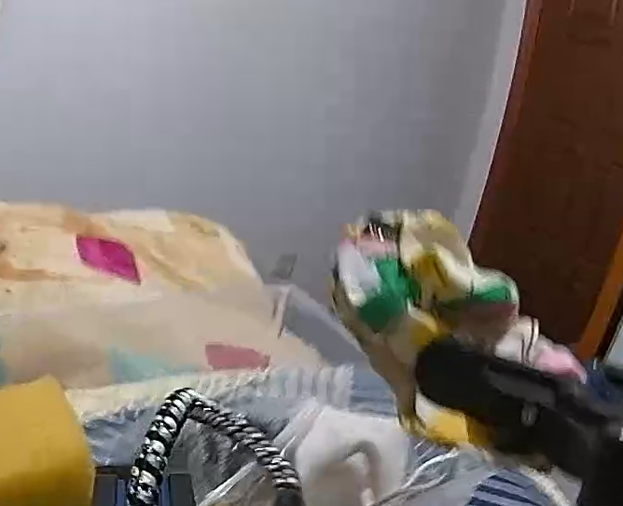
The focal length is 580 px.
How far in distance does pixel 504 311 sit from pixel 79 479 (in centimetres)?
13.0

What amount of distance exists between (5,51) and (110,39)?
0.910ft

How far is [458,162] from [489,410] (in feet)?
7.609

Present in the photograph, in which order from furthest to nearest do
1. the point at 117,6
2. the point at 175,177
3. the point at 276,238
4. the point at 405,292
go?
1. the point at 276,238
2. the point at 175,177
3. the point at 117,6
4. the point at 405,292

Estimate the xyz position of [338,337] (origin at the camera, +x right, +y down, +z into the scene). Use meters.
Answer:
(0.014, 0.043, 0.297)

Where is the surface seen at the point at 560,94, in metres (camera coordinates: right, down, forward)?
(1.015, -0.641, 2.069)

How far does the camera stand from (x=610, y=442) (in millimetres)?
103

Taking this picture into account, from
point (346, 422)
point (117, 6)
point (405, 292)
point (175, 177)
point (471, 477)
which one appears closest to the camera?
point (405, 292)

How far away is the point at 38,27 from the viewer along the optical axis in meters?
1.251

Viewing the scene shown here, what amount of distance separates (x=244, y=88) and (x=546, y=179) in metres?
1.217

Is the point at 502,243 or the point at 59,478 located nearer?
the point at 59,478

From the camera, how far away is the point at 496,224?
232.5 centimetres

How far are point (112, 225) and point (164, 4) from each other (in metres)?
0.904

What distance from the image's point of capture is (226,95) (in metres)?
1.636

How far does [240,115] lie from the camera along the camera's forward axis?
5.543 ft

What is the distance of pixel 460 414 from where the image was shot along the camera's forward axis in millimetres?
153

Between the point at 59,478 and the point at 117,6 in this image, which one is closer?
the point at 59,478

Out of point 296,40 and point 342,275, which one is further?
point 296,40

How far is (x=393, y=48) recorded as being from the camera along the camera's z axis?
76.32 inches

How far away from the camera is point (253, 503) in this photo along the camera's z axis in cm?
18.4

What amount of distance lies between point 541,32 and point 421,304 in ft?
7.826

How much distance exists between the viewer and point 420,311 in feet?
0.522

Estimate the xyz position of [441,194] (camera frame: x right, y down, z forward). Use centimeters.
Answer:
(55.0, -25.2, 235.6)
